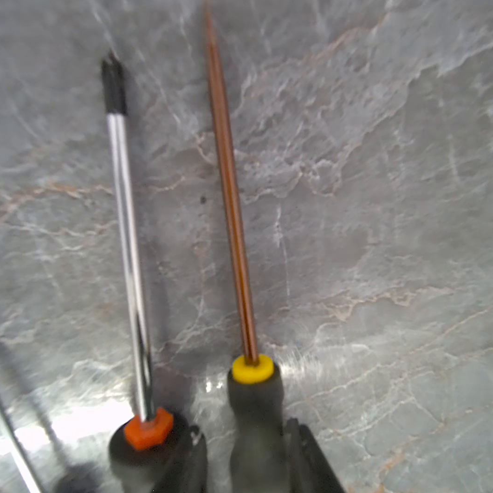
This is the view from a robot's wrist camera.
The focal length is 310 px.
Question: sideways move needed to align with the dark-handled screwdriver at [145, 439]?
Answer: Left: 3.1 cm.

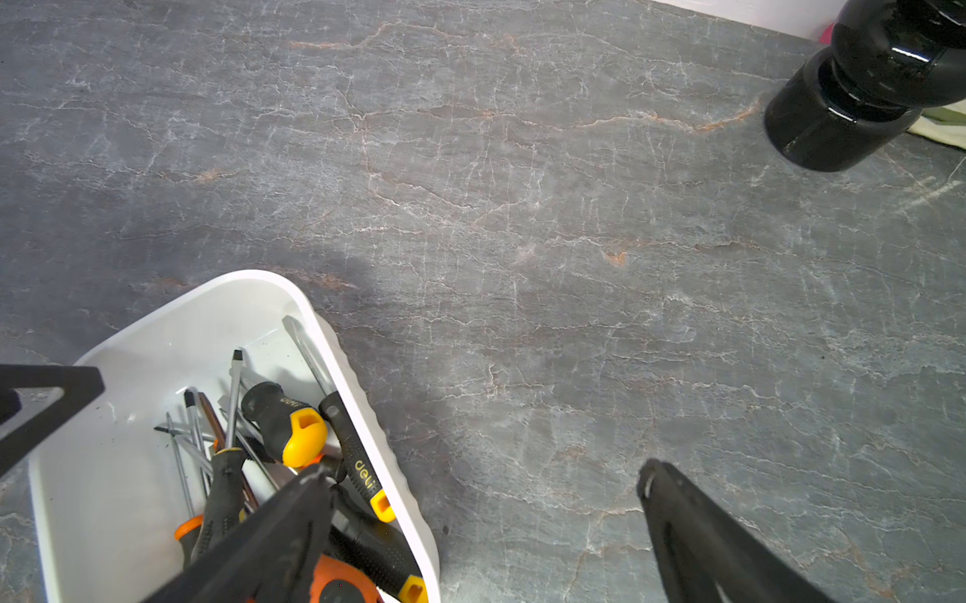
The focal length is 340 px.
Question: sideways move needed to align with the screwdriver at [364, 478]?
Answer: Left: 7.4 cm.

